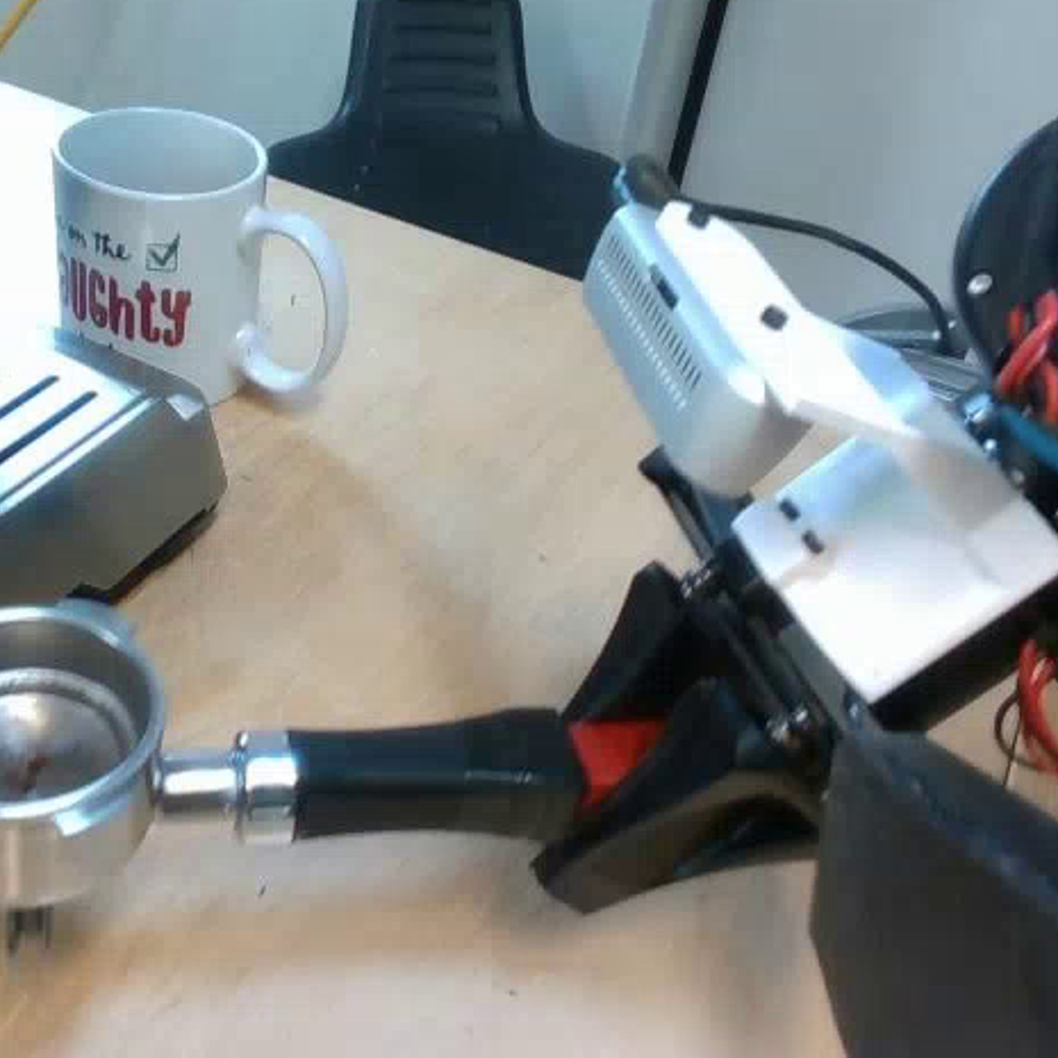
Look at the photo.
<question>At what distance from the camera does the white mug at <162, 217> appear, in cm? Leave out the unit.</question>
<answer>50.0</answer>
